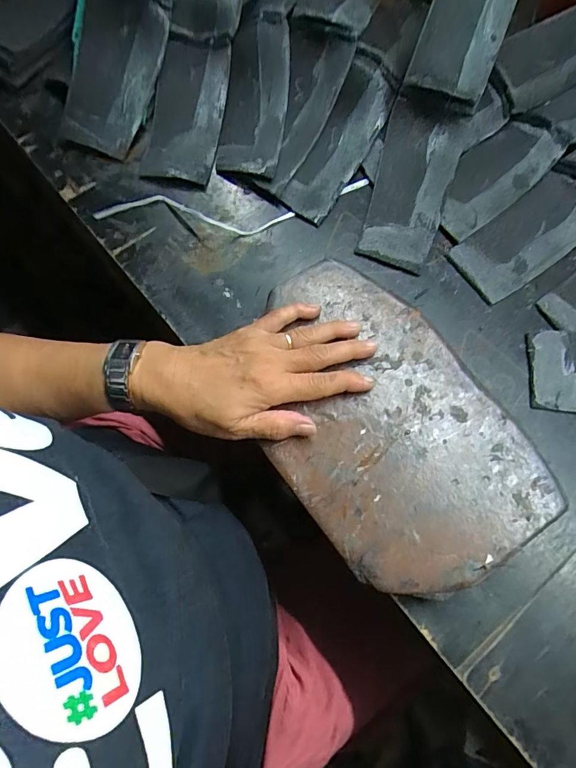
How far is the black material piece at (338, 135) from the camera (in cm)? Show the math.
Edges: (381, 70), (298, 215)
Actual size ≈ 16.6 cm
Apparent size = sqrt((381 - 298)^2 + (215 - 70)^2) = 167 px
Focal length ≈ 430 px
Depth = focal length * actual size / apparent size = 430 * 16.6 / 167 = 42.7 cm
